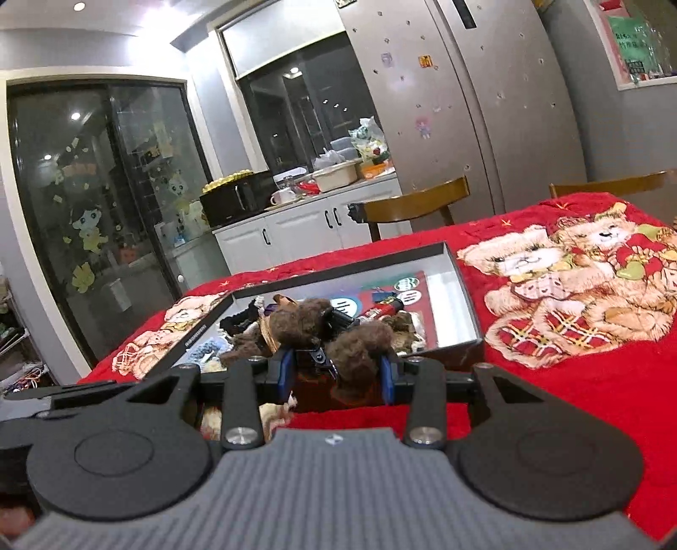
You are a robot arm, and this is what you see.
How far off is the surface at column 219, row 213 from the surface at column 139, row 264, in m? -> 0.67 m.
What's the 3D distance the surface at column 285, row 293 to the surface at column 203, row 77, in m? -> 2.53 m.
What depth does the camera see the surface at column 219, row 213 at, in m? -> 2.08 m.
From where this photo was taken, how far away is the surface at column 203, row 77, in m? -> 2.10 m.
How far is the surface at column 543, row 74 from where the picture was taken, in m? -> 0.96 m.
